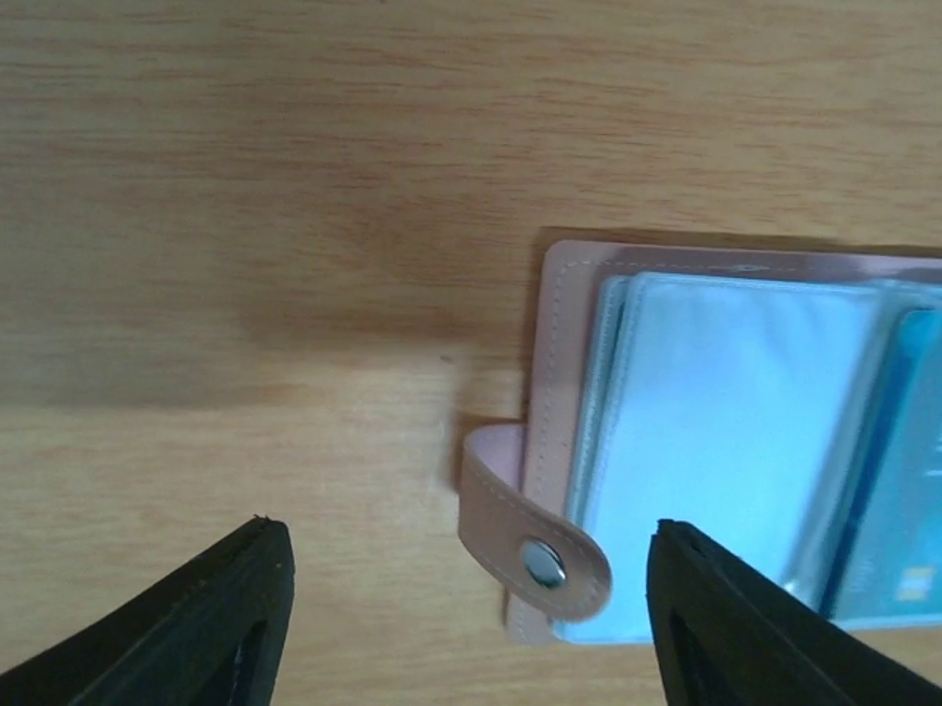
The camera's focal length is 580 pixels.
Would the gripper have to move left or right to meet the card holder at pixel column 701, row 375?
right
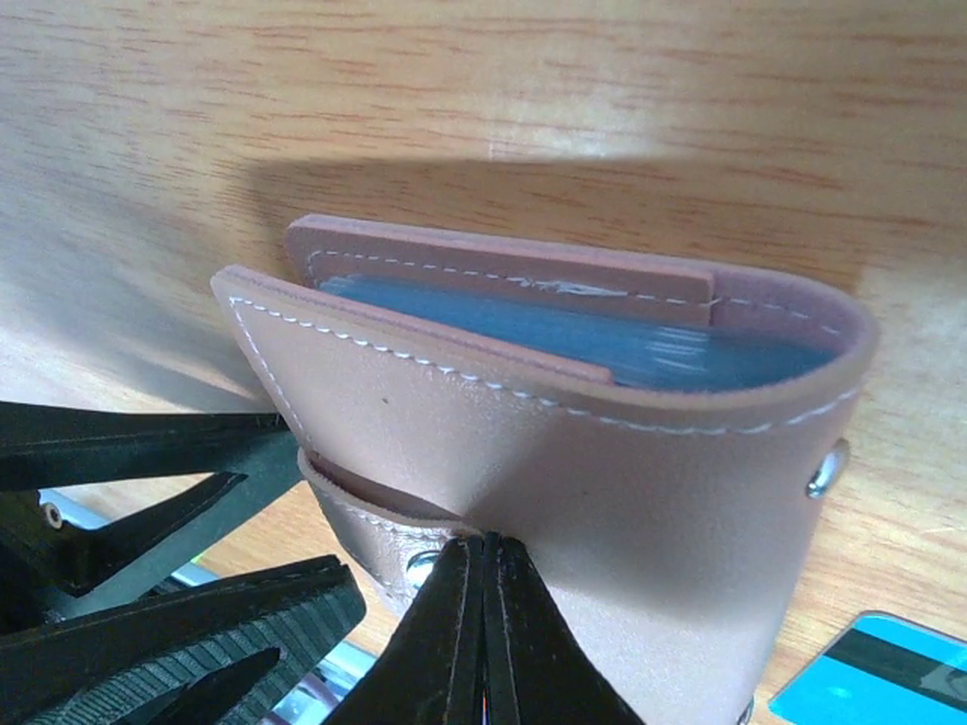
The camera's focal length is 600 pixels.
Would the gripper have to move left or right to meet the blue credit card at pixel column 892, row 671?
right
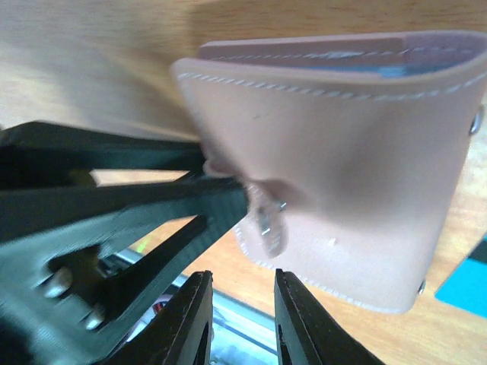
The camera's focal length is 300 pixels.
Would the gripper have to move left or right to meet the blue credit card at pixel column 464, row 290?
right
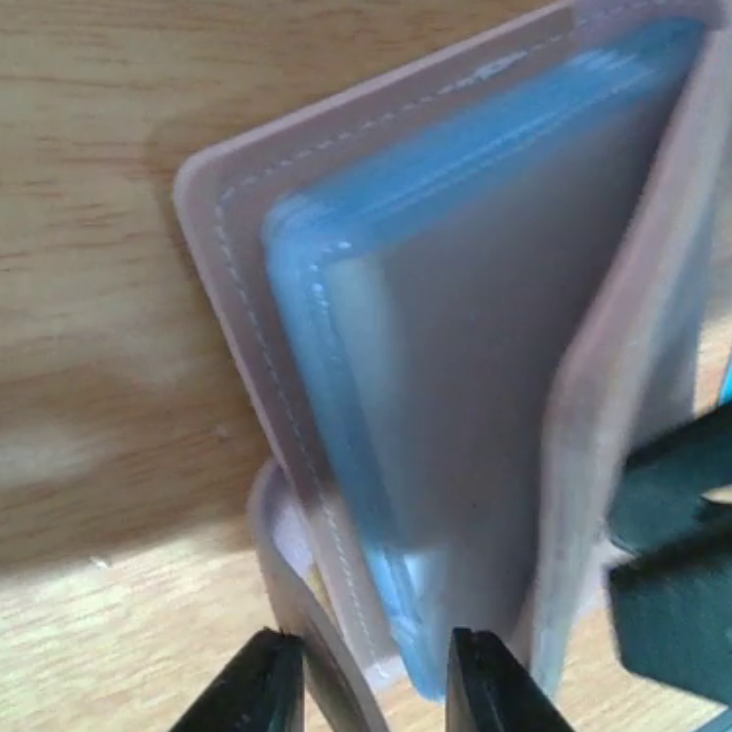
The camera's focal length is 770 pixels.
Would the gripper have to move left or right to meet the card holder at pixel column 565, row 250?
right
